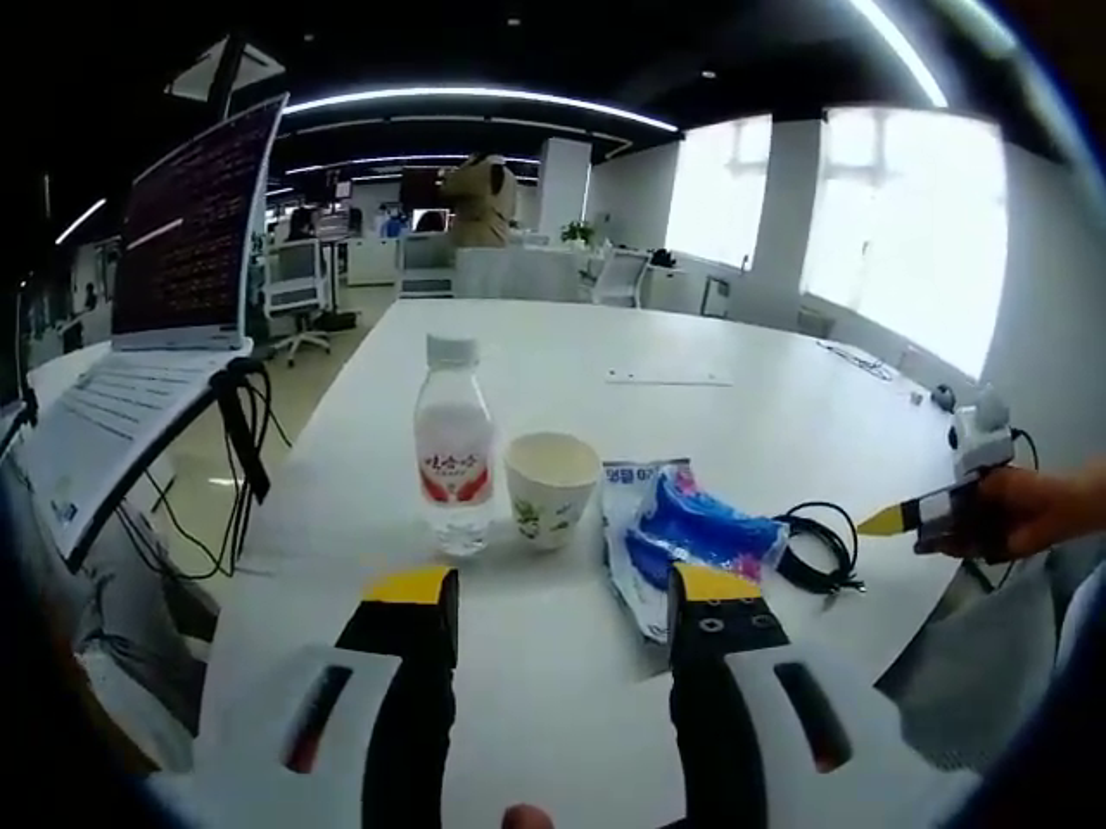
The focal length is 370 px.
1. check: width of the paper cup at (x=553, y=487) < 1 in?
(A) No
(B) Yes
A
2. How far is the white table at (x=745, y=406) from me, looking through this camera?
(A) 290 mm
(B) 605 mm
B
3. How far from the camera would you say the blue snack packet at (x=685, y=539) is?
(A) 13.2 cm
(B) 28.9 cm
B
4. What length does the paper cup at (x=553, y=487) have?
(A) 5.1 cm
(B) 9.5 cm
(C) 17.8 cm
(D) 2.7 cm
B
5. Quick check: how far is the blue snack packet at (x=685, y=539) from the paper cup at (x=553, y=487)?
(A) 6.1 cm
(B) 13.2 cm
B
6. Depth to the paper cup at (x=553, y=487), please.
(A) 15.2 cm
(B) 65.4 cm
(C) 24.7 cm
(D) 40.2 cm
C
